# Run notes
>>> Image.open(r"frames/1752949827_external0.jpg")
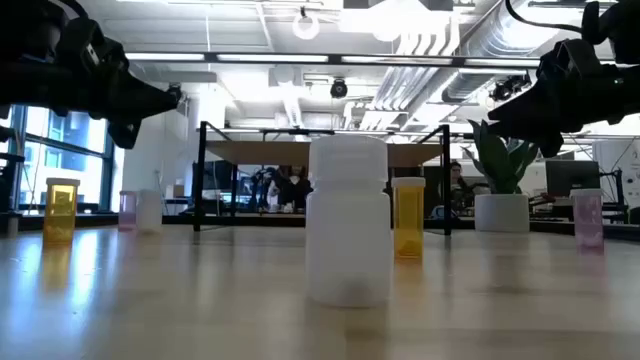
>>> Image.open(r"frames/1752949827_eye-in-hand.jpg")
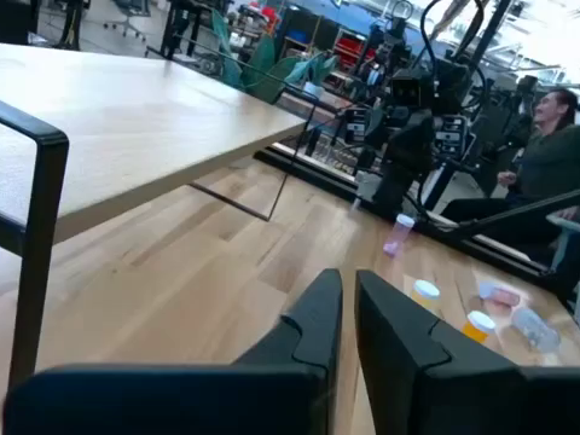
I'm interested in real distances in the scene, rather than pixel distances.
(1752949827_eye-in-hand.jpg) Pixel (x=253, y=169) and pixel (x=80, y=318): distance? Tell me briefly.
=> roughly 46.1 cm
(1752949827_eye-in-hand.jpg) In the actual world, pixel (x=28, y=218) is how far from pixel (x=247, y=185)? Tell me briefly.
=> About 51.5 cm, straight-line.
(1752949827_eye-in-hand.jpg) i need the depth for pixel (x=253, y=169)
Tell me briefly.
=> 71.9 cm.
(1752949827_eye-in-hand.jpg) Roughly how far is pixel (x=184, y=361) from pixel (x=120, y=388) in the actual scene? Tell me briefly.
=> Close to 28.1 cm.
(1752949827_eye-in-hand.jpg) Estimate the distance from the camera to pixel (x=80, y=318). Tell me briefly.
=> Approximately 29.5 cm.
